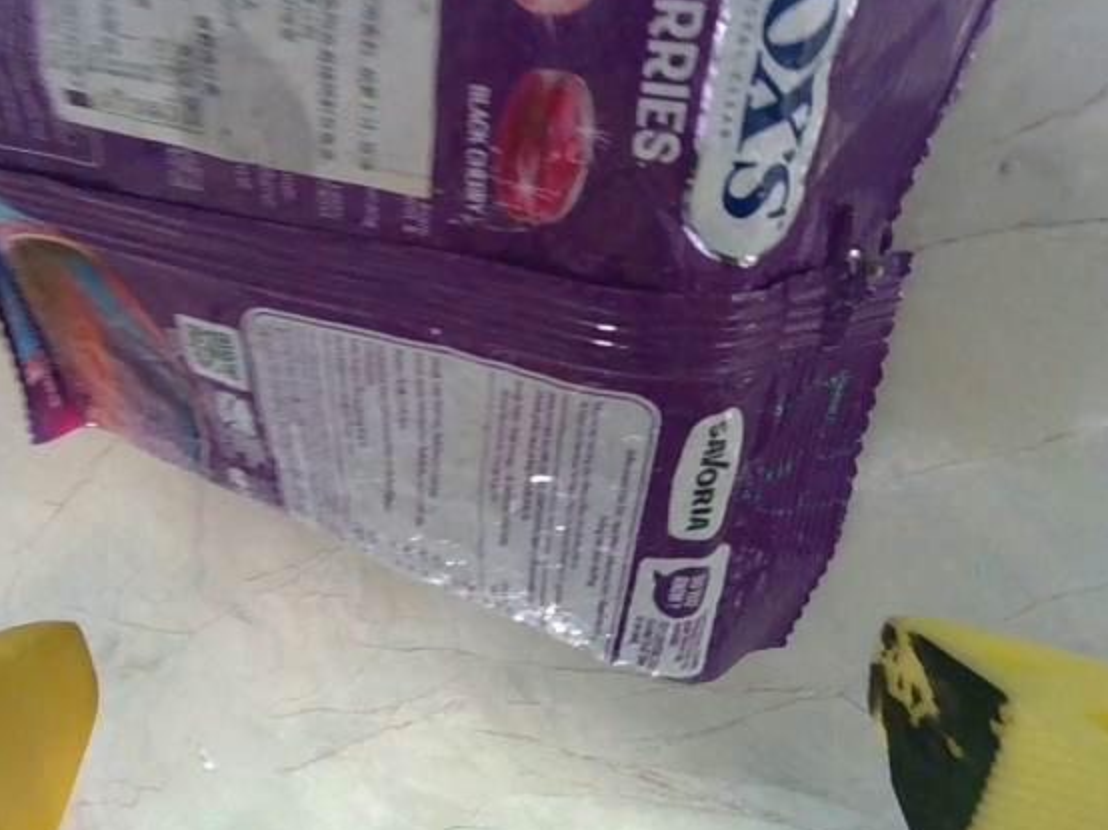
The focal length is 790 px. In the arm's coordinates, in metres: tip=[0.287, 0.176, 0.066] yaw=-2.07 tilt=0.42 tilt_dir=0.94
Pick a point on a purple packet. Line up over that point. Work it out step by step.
Purple packet: at (617, 467)
Spot straight below the gripper: (553, 535)
Error right in the picture ≈ 0.008 m
Error up in the picture ≈ 0.014 m
Picture right, in the arm's axes = (cos(yaw), sin(yaw)) = (cos(-2.07), sin(-2.07)) = (-0.479, -0.878)
Picture up, in the arm's axes = (-sin(yaw), cos(yaw)) = (0.878, -0.479)
Move = error right × picture right + error up × picture up = 0.008 × (-0.479, -0.878) + 0.014 × (0.878, -0.479) = (0.008, -0.014) m
Goal = tip + move = (0.287, 0.176) + (0.008, -0.014) = (0.295, 0.162) m
Distance to move = √(0.008² + (-0.014)²) = 0.016 m
Already lined up (within 0.02 m)? 0.016 < 0.02, so yes
